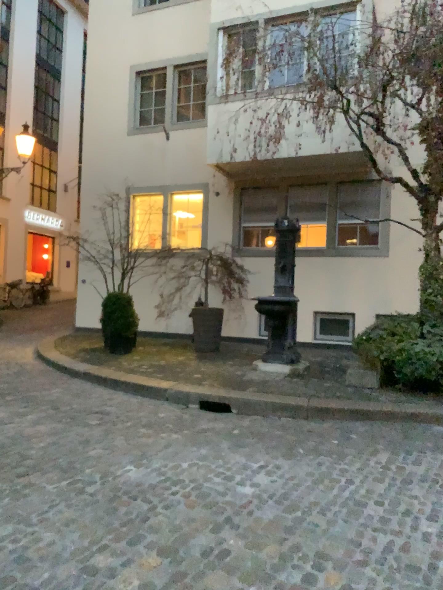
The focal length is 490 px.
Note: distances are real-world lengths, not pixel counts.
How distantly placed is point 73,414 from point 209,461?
1675 mm

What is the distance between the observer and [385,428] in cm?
463

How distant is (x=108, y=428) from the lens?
425 centimetres

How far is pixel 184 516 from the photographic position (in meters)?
2.74

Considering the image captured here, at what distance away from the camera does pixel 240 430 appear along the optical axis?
14.5ft

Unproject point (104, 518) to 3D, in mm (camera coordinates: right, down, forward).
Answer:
(-633, 1249, 2678)

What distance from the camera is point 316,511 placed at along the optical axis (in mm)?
2838

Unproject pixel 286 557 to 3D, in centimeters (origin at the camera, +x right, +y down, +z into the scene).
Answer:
(31, 129, 236)

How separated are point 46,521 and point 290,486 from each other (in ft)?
4.88

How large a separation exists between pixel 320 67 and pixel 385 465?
351cm

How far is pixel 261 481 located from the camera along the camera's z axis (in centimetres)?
325

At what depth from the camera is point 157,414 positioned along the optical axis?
4832mm

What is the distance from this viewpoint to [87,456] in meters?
3.59

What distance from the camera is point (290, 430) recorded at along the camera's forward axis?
4.49 m

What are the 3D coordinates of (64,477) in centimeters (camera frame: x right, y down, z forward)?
(-101, 123, 321)
